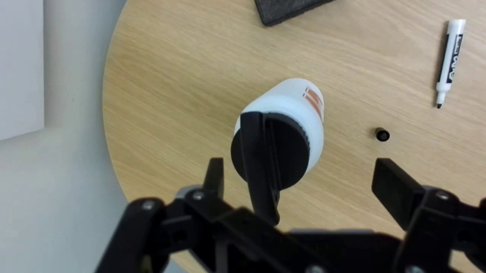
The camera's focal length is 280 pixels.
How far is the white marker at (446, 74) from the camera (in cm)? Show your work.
Actual span ≈ 11.4 cm
Edges: (440, 107), (457, 19)
Span in the image = √((457 − 440)² + (107 − 19)²) = 90 px
Depth = focal length × actual span / span in the image = 280 × 11.4 / 90 = 35.5 cm
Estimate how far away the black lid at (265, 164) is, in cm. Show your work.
Actual span ≈ 6.5 cm
Edges: (231, 153), (301, 177)
Span in the image = √((301 − 231)² + (177 − 153)²) = 74 px
Depth = focal length × actual span / span in the image = 280 × 6.5 / 74 = 24.6 cm
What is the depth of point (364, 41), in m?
0.401
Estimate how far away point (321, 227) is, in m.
0.504
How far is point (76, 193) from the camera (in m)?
0.587
